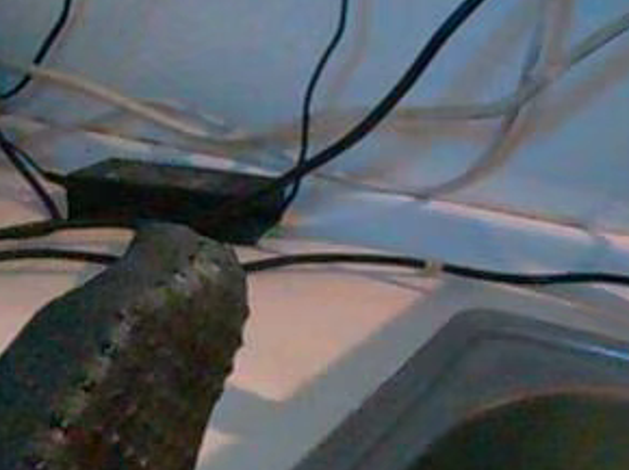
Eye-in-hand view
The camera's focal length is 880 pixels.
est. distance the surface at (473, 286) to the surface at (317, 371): 130 mm
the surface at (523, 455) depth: 398 mm
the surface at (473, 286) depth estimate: 507 mm
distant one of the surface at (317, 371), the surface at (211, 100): the surface at (211, 100)
